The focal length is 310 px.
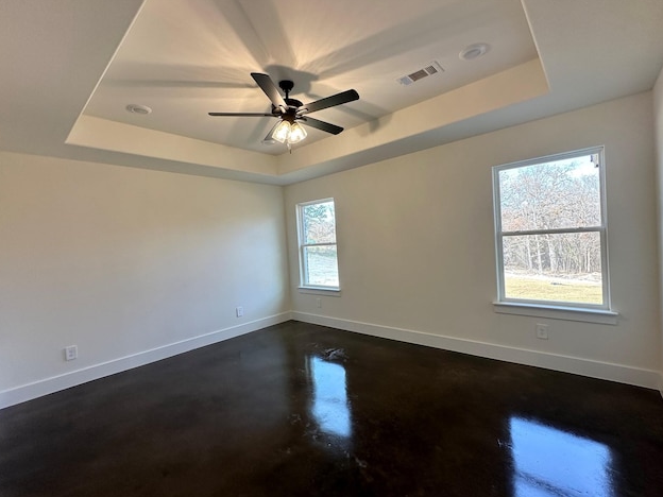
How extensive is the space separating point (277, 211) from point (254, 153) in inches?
48.7

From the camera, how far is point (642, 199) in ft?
8.44

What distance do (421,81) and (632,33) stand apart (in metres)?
1.39

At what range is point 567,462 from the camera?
185cm

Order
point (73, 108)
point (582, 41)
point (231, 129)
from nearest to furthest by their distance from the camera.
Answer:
point (582, 41) → point (73, 108) → point (231, 129)

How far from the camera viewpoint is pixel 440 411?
2.46 m

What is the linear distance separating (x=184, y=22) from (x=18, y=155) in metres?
2.54

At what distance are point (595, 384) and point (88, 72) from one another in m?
4.49

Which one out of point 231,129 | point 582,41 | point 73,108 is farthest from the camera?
point 231,129

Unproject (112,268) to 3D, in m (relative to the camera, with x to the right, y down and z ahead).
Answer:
(-2.58, 0.23, 3.67)

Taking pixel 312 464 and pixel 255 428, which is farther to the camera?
pixel 255 428

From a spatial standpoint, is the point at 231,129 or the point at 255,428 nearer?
the point at 255,428

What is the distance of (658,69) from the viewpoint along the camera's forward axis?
2167 millimetres

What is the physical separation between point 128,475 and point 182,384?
1.29 m

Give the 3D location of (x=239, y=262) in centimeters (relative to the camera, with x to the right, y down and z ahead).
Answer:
(-145, 23, 492)

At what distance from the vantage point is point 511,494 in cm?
165

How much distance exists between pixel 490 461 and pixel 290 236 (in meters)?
4.36

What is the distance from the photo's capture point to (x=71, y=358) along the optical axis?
3354 mm

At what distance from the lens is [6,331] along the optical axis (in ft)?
9.89

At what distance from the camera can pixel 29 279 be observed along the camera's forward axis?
3.14 meters

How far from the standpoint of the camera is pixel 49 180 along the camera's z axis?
3.25m

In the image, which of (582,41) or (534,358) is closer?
(582,41)

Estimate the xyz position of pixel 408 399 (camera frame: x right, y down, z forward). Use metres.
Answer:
(0.66, 1.30, 2.66)
